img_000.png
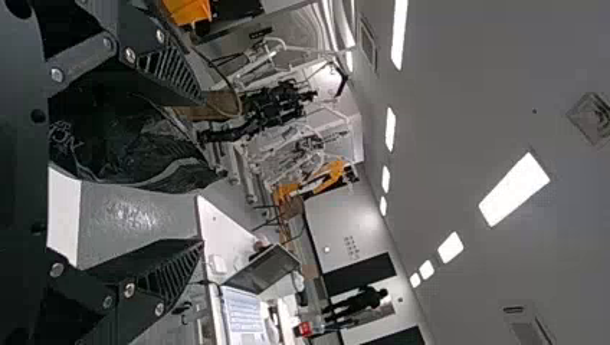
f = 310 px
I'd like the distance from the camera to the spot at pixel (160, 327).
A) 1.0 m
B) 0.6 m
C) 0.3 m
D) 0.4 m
A) 1.0 m
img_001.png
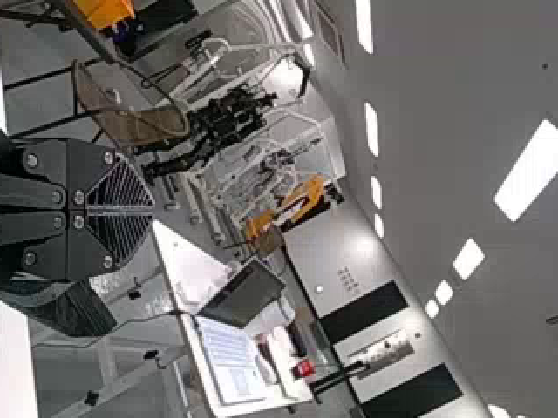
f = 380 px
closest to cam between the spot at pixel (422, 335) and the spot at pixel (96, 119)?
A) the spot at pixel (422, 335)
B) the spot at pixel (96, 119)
B) the spot at pixel (96, 119)
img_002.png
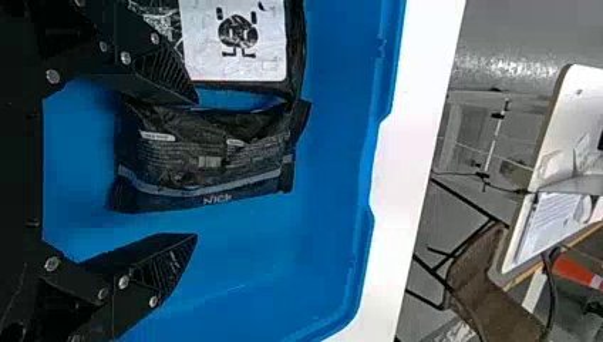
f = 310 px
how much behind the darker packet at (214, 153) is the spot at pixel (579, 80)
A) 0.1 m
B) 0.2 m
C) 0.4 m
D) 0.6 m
D) 0.6 m
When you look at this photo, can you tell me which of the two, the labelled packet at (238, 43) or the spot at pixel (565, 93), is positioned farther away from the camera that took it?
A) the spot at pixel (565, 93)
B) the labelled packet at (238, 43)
A) the spot at pixel (565, 93)
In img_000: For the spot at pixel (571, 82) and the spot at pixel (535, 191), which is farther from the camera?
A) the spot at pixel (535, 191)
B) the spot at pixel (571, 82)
A) the spot at pixel (535, 191)
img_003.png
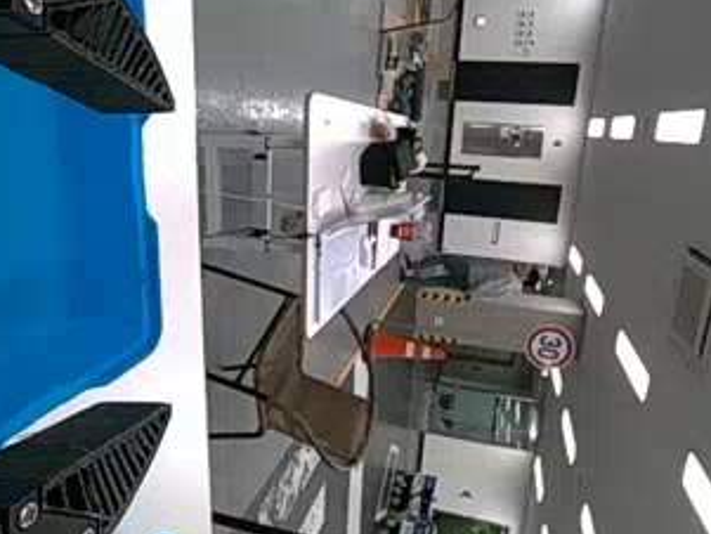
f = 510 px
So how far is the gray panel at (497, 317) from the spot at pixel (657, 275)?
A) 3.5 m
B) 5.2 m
A) 3.5 m
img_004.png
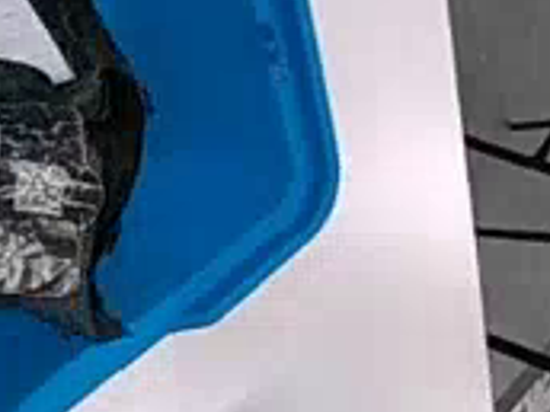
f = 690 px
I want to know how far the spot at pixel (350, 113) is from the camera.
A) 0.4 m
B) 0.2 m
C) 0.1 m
A) 0.4 m
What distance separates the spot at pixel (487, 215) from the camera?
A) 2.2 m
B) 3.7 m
A) 2.2 m
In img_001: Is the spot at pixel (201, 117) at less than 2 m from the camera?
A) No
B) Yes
A) No
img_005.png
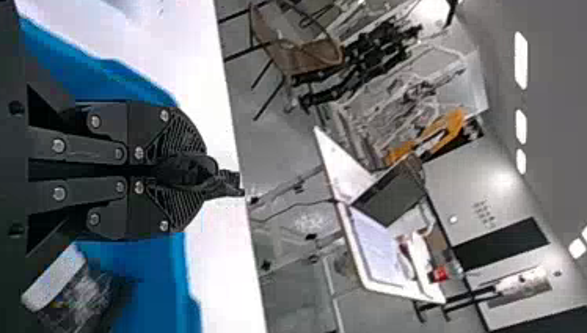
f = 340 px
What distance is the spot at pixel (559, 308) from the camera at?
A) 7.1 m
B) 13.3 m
A) 7.1 m
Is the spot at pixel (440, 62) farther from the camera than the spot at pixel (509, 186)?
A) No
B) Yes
A) No
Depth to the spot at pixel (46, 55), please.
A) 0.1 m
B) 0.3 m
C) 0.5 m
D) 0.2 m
B) 0.3 m
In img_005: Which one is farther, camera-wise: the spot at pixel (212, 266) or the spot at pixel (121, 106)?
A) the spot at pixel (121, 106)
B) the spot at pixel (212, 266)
B) the spot at pixel (212, 266)
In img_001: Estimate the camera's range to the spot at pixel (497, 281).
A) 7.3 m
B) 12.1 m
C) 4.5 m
C) 4.5 m
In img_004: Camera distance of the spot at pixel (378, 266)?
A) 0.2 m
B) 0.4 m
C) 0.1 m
B) 0.4 m
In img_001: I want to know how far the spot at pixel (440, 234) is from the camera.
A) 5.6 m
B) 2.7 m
A) 5.6 m
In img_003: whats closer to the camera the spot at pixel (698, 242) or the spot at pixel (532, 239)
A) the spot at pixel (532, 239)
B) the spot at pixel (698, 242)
B) the spot at pixel (698, 242)
